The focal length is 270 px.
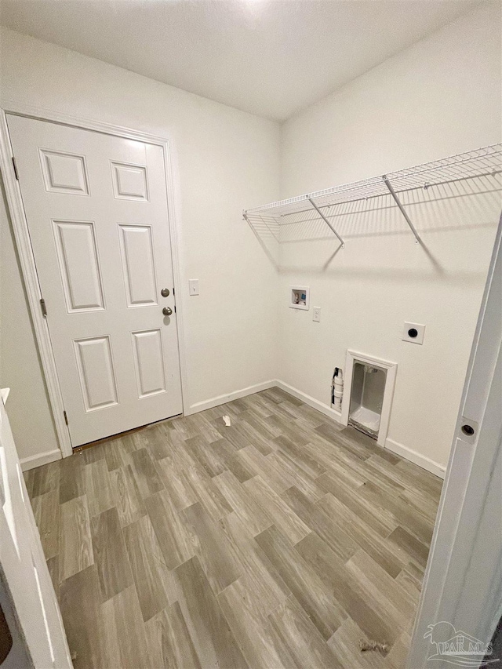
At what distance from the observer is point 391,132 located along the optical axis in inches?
62.9

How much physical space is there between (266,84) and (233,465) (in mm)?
2518

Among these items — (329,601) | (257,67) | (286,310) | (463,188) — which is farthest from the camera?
(286,310)

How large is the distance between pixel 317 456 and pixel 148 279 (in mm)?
1716

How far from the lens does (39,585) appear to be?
591mm

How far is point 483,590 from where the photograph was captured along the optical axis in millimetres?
596

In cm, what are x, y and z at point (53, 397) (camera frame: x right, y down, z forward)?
(-128, 41, 174)

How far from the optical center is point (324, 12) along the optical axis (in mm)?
1258

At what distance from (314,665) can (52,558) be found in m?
1.15

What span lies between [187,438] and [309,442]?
0.91 metres

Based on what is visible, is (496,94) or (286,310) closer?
(496,94)

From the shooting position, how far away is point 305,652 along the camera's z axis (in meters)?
0.92

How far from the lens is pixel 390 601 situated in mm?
1060

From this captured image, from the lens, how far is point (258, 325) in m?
2.60

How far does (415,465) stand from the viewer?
1.76m

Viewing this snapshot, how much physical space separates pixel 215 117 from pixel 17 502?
2445 mm

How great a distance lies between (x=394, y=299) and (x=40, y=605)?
1.95 m

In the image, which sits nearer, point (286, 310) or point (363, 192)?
point (363, 192)

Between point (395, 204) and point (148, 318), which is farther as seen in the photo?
point (148, 318)

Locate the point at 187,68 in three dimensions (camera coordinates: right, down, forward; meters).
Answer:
(-0.39, -1.61, 1.63)

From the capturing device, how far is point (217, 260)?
2238 millimetres

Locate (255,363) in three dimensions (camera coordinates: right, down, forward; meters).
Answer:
(0.04, 0.29, 2.67)

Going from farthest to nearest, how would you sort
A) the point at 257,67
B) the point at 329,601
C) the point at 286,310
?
the point at 286,310 → the point at 257,67 → the point at 329,601
